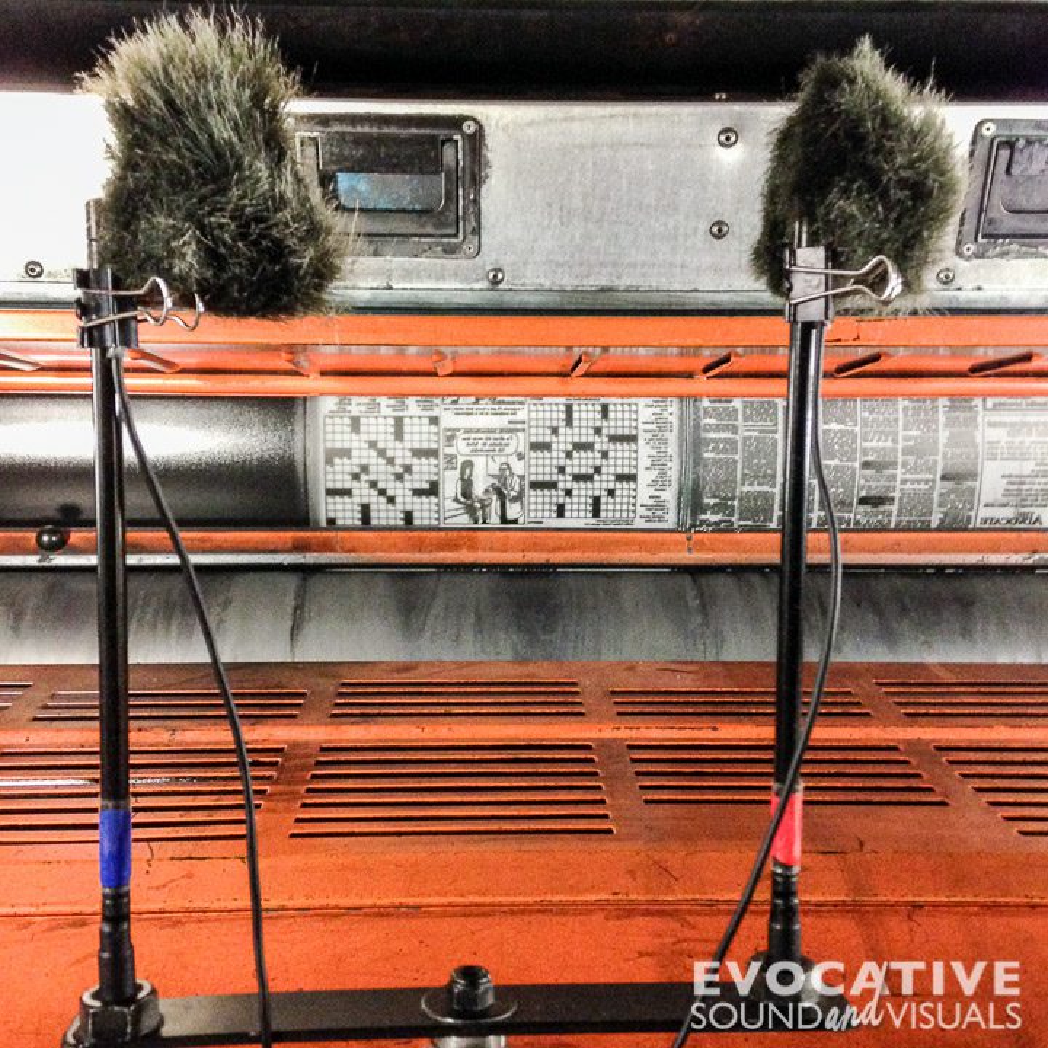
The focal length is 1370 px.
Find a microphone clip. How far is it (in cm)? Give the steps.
Position in the image: (827, 286)
Endpoints: (789, 287), (901, 278)
Span in pixels = sqrt((901 - 789)**2 + (287 - 278)**2) = 112 px
Real span ~ 3.0 cm
Distance = focal length * real span / span in pixels = 1370 * 3.0 / 112 = 36.7 cm
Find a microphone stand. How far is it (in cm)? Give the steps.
Position in the image: (795, 578)
Endpoints: (777, 957), (807, 252)
Span in pixels = sqrt((807 - 777)**2 + (957 - 252)**2) = 706 px
Real span ~ 19.1 cm
Distance = focal length * real span / span in pixels = 1370 * 19.1 / 706 = 37.1 cm
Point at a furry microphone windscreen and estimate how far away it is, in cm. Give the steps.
Position in the image: (210, 168)
Endpoints: (157, 19), (262, 313)
Span in pixels = sqrt((262 - 157)**2 + (313 - 19)**2) = 312 px
Real span ~ 8.1 cm
Distance = focal length * real span / span in pixels = 1370 * 8.1 / 312 = 35.6 cm
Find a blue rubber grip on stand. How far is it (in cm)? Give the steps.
Position in the image: (115, 847)
Endpoints: (115, 808), (115, 887)
Span in pixels = 887 - 808 = 79 px
Real span ~ 2.1 cm
Distance = focal length * real span / span in pixels = 1370 * 2.1 / 79 = 36.4 cm
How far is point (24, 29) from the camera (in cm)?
52.0
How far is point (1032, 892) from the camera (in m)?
0.424
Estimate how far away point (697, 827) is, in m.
0.458
